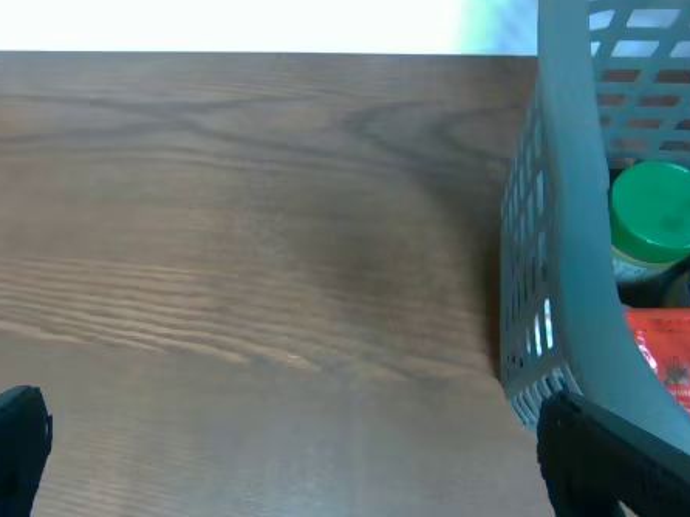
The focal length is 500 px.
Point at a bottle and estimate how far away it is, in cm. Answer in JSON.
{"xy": [664, 200], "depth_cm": 33.0}
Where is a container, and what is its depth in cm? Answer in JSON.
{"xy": [656, 81], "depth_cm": 33.5}
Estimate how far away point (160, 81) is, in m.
0.587
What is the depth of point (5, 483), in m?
0.084
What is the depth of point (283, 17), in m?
0.538
